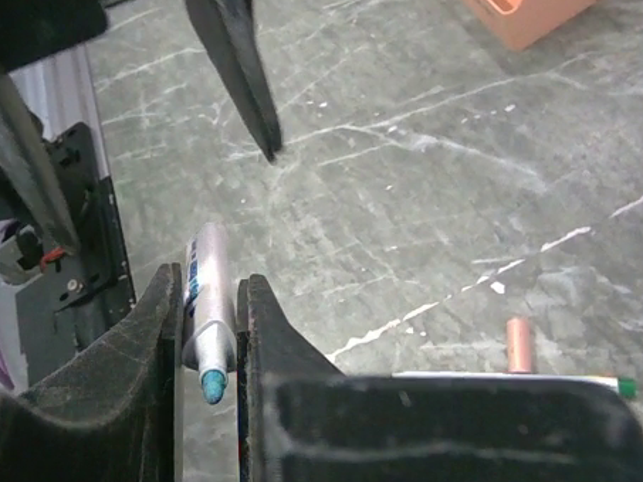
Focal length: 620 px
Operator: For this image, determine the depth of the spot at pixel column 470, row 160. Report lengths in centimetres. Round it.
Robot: Looks like 43 centimetres.
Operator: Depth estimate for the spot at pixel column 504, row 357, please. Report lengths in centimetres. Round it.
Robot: Around 38 centimetres.
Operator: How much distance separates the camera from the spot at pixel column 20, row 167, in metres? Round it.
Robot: Roughly 0.14 metres.
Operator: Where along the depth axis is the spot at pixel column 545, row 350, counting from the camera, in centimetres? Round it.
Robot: I'd estimate 37 centimetres.
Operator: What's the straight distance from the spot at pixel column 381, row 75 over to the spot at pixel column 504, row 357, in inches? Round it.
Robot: Straight line: 9 inches.
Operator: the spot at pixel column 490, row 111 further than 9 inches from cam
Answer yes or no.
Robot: yes
